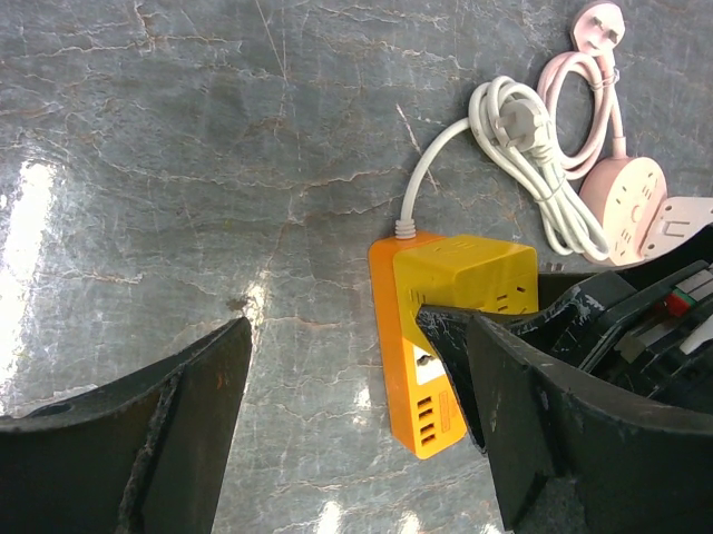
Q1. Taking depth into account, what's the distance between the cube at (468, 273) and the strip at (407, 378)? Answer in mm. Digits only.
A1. 103

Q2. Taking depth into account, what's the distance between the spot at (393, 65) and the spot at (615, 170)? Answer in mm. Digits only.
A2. 223

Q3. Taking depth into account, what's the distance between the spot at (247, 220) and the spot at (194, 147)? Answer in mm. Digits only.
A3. 48

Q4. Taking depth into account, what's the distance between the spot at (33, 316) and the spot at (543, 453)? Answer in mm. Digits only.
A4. 229

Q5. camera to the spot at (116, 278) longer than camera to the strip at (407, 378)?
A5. No

